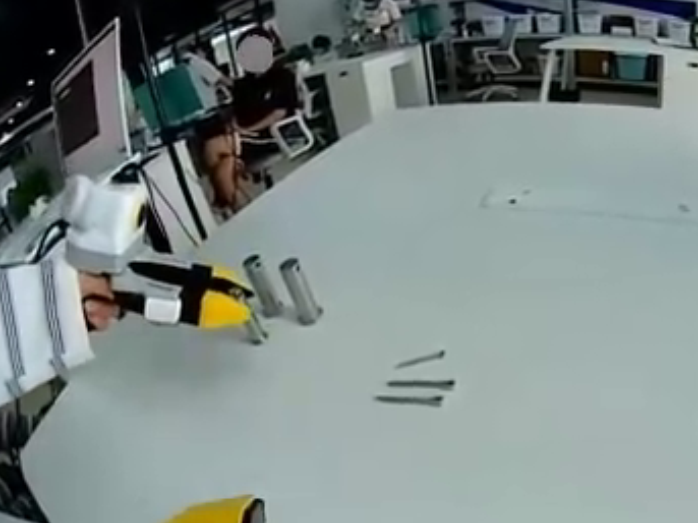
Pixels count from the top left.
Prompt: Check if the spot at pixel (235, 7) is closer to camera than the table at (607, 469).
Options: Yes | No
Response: No

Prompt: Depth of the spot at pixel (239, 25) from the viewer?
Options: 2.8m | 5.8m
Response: 5.8m

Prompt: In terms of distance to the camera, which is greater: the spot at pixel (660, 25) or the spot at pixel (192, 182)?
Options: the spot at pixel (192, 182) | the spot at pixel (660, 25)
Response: the spot at pixel (660, 25)

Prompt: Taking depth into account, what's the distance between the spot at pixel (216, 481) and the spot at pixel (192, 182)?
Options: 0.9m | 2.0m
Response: 2.0m

